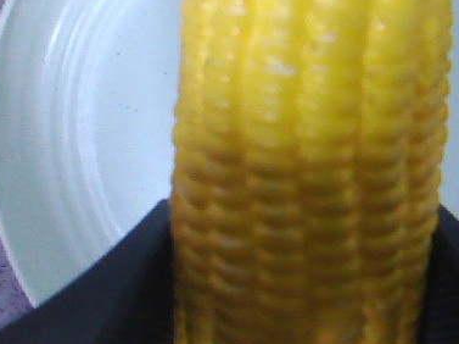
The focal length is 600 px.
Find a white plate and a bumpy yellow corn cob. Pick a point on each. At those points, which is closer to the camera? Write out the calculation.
White plate: at (82, 73), depth ≈ 22.2 cm
Bumpy yellow corn cob: at (309, 134), depth ≈ 8.7 cm
Comparison: 8.7 < 22.2
Closer: bumpy yellow corn cob
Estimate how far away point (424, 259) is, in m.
0.101
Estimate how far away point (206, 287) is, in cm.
9.6
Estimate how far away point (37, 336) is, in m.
0.071
